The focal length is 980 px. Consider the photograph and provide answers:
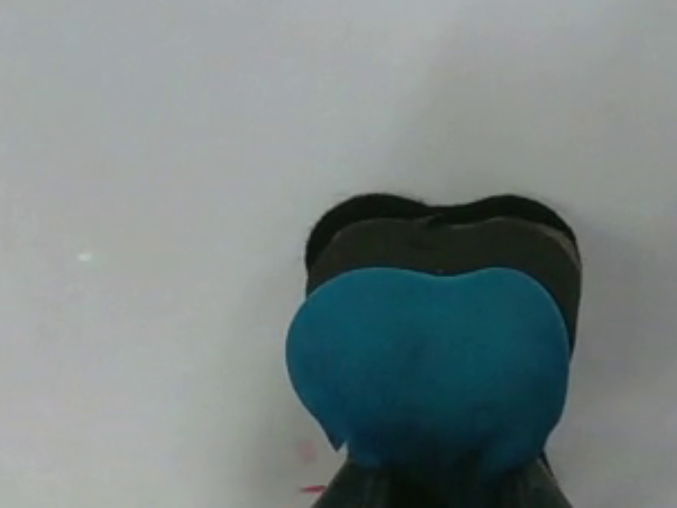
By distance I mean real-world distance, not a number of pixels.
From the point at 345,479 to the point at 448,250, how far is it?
0.105 feet

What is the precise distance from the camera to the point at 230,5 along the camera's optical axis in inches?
5.41

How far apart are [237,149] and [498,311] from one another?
5.0 cm

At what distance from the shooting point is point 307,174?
0.151 metres

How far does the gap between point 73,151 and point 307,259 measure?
38mm

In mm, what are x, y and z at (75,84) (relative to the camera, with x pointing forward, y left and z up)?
(145, 36, 23)

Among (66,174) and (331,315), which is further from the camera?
(66,174)

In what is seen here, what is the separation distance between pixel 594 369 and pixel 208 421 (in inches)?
2.77

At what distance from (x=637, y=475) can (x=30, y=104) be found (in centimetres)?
12.6

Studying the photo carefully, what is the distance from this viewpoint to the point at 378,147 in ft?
0.484

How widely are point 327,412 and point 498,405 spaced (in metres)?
0.022

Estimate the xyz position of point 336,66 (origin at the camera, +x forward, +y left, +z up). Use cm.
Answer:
(14.1, 0.0, 2.6)

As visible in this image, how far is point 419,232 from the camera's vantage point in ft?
0.419

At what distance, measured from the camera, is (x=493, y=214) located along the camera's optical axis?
14.8 centimetres

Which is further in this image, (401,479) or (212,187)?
(212,187)

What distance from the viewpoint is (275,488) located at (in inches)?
7.39

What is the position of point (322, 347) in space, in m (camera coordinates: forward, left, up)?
(0.124, 0.002, -0.012)

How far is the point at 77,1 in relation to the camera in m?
0.138

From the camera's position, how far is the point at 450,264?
12.2cm

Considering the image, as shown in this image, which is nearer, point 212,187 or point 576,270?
point 576,270

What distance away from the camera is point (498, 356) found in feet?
0.400
